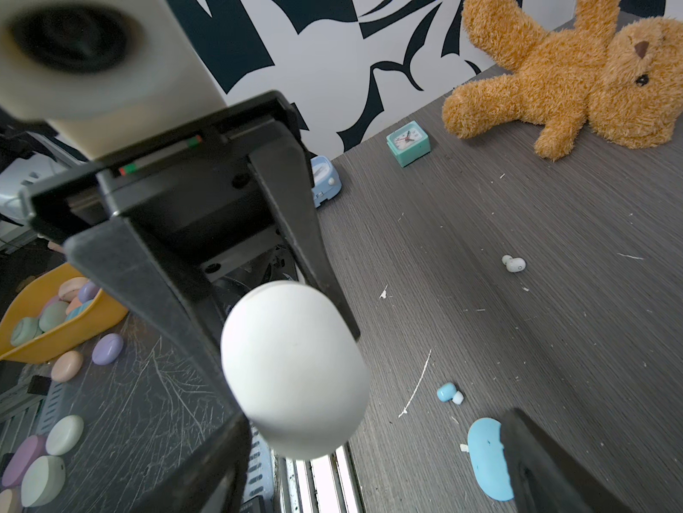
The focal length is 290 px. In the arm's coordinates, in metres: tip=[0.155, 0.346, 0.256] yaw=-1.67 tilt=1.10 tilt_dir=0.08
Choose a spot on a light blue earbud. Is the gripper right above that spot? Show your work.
Light blue earbud: pixel (447, 393)
Where the gripper would land: (455, 454)
Offset right in the image ≈ 0.000 m
Offset up in the image ≈ 0.050 m
Image right, in the arm's axes = (cos(yaw), sin(yaw)) = (cos(-1.67), sin(-1.67)) = (-0.099, -0.995)
Image up, in the arm's axes = (-sin(yaw), cos(yaw)) = (0.995, -0.099)
Move = offset right · image right + offset up · image up = 0.000 · (-0.099, -0.995) + 0.050 · (0.995, -0.099) = (0.050, -0.005) m
New position = tip + move = (0.155, 0.346) + (0.050, -0.005) = (0.205, 0.341) m
Distance to move = √(0.050² + (-0.005)²) = 0.050 m
Lined up (within 0.02 m)? 0.050 ≥ 0.02, so no
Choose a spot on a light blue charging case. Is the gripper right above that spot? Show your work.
Light blue charging case: pixel (486, 462)
Where the gripper would land: (455, 454)
Offset right in the image ≈ 0.029 m
Offset up in the image ≈ -0.006 m
Image right, in the arm's axes = (cos(yaw), sin(yaw)) = (cos(-1.67), sin(-1.67)) = (-0.099, -0.995)
Image up, in the arm's axes = (-sin(yaw), cos(yaw)) = (0.995, -0.099)
Move = offset right · image right + offset up · image up = 0.029 · (-0.099, -0.995) + (-0.006) · (0.995, -0.099) = (-0.009, -0.028) m
New position = tip + move = (0.155, 0.346) + (-0.009, -0.028) = (0.146, 0.318) m
Distance to move = √((-0.009)² + (-0.028)²) = 0.029 m
Lined up (within 0.02 m)? 0.029 ≥ 0.02, so no
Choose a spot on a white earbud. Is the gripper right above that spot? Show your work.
White earbud: pixel (514, 263)
Where the gripper would land: (455, 454)
Offset right in the image ≈ 0.099 m
Offset up in the image ≈ 0.182 m
Image right, in the arm's axes = (cos(yaw), sin(yaw)) = (cos(-1.67), sin(-1.67)) = (-0.099, -0.995)
Image up, in the arm's axes = (-sin(yaw), cos(yaw)) = (0.995, -0.099)
Move = offset right · image right + offset up · image up = 0.099 · (-0.099, -0.995) + 0.182 · (0.995, -0.099) = (0.171, -0.117) m
New position = tip + move = (0.155, 0.346) + (0.171, -0.117) = (0.326, 0.229) m
Distance to move = √(0.171² + (-0.117)²) = 0.207 m
Lined up (within 0.02 m)? 0.207 ≥ 0.02, so no
